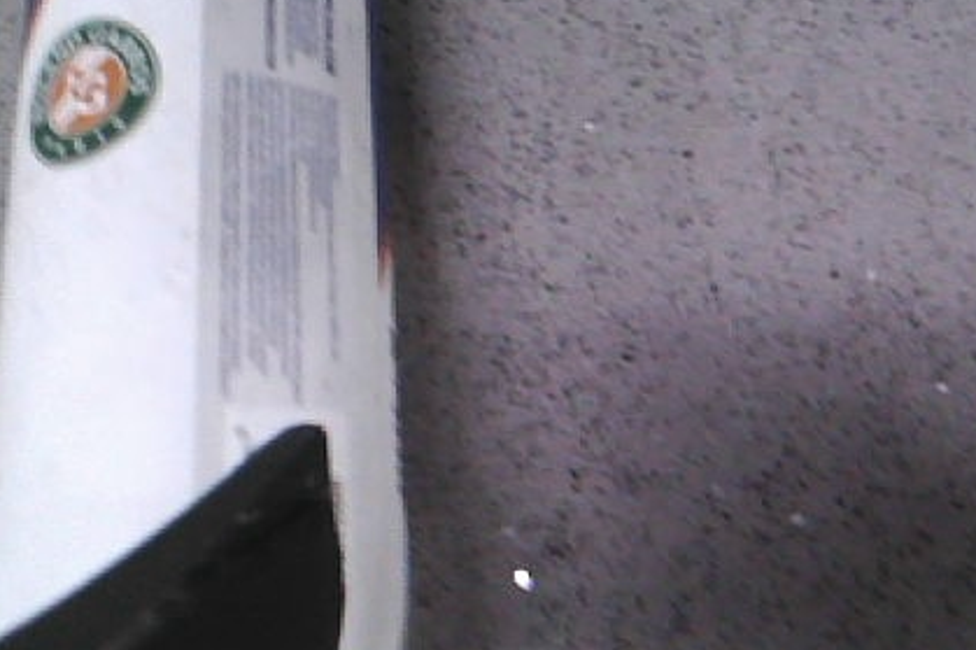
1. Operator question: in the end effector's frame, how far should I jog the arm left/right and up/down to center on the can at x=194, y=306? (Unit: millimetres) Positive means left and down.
(+89, +24)
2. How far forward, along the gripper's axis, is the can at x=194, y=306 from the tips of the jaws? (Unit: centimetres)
9.0
